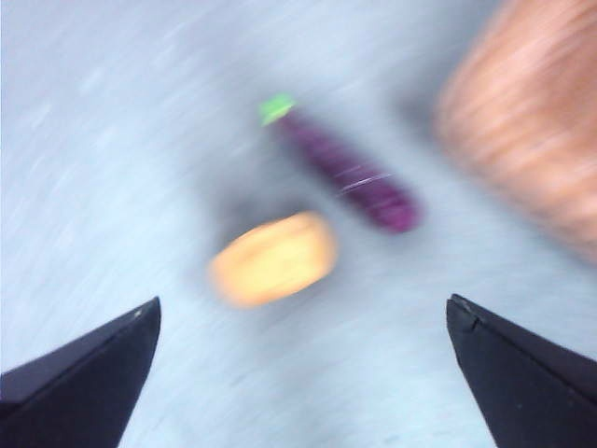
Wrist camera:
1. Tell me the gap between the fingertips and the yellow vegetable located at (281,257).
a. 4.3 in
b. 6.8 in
b. 6.8 in
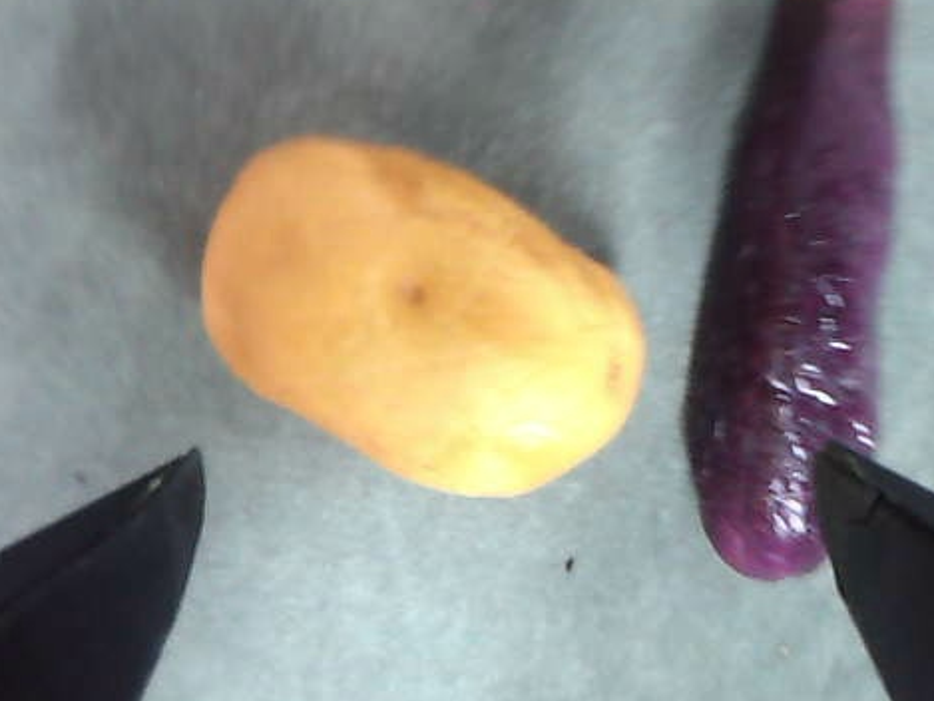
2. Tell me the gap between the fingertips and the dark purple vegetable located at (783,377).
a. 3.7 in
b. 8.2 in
a. 3.7 in
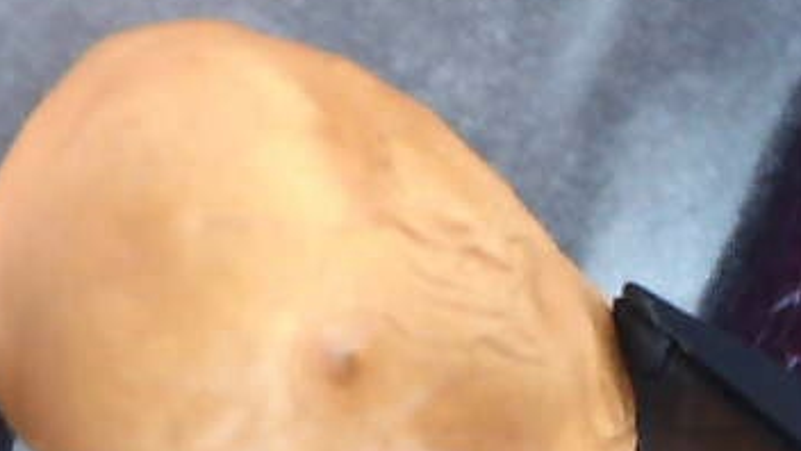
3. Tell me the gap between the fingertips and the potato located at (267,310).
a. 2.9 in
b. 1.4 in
b. 1.4 in
